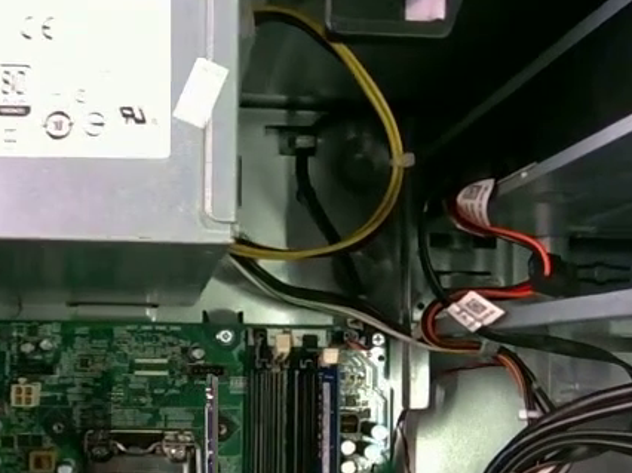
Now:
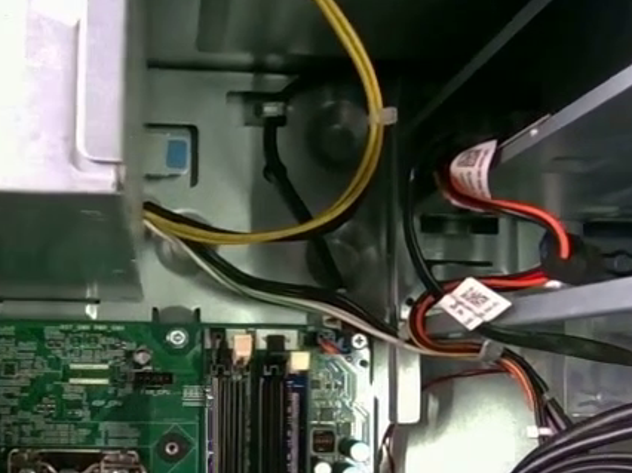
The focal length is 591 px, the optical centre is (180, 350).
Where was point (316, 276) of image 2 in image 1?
[341, 283]
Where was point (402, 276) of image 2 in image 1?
[414, 284]
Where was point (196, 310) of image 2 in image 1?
[240, 313]
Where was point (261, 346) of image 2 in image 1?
[297, 343]
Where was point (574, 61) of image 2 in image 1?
[554, 123]
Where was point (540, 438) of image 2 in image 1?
[529, 419]
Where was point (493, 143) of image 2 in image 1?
[491, 180]
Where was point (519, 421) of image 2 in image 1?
[512, 406]
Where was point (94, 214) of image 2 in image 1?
[206, 254]
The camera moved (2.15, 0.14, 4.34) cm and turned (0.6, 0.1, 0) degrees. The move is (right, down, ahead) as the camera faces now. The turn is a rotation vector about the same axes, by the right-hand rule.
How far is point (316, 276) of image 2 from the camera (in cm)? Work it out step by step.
In image 1: (341, 283)
Lens distortion: small
With the camera's turn undone = (341, 283) rotated by (-0.6, -0.1, 0) degrees = (340, 289)
Shift in x = 340 - 316 = 24 px
Pixels from centre = 340 - 180 = 160 px
Depth = (focal length * move right - pixels from centre * move ahead) / shift = (591 * 2.15 - 160 * 4.34) / 24 = (1270.65 - 694.4) / 24 = 576.25 / 24 = 24.0 cm
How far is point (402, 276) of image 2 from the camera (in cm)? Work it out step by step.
In image 1: (414, 284)
Lens distortion: small
With the camera's turn undone = (414, 284) rotated by (-0.6, -0.1, 0) degrees = (413, 290)
Shift in y = 290 - 276 = 14 px
Pixels from centre = 290 - 350 = -60 px
Depth = (focal length * move down - pixels from centre * move ahead) / shift = (591 * 0.14 - (-60) * 4.34) / 14 = (82.74 - (-260.4)) / 14 = 343.14 / 14 = 24.5 cm
